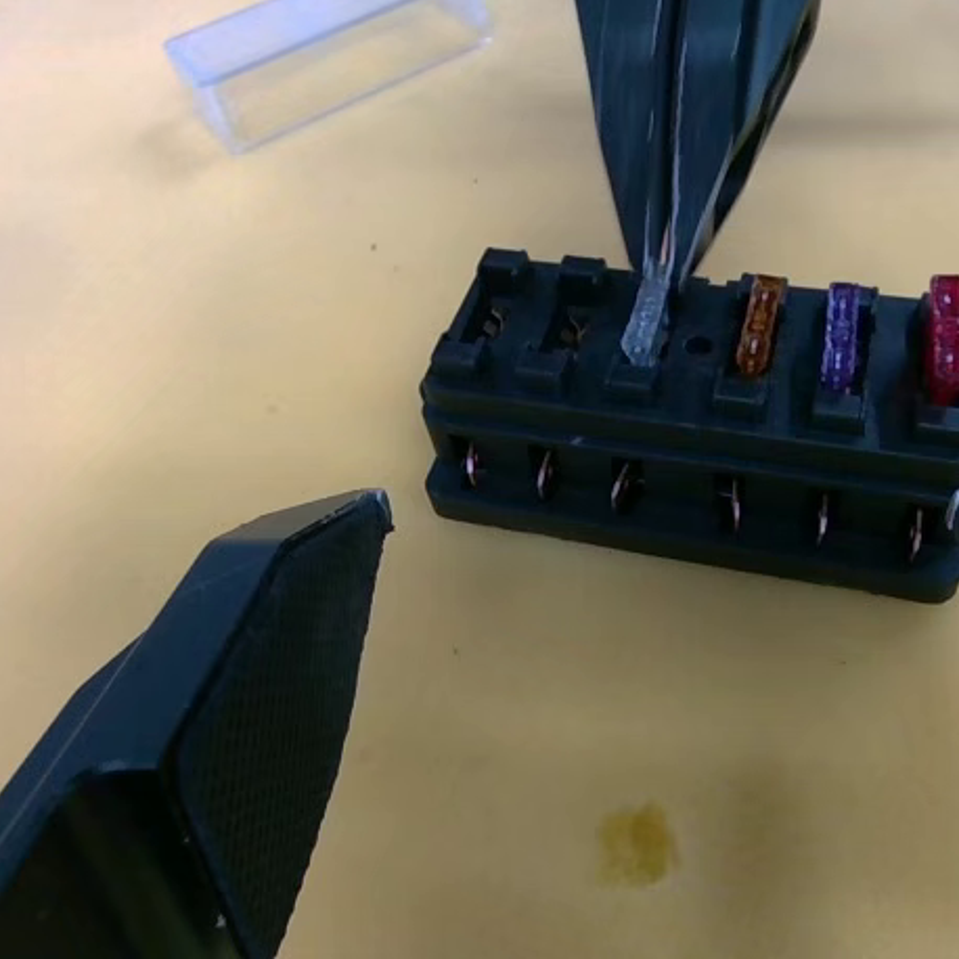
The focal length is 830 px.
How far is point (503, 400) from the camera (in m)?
0.136
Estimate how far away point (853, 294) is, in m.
0.131
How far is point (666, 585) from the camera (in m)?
0.144
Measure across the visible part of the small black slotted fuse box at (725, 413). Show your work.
Real size ≈ 4.9 cm
Edges: (716, 564), (733, 282)
Apparent size = √((733 - 716)² + (564 - 282)²) = 283 px
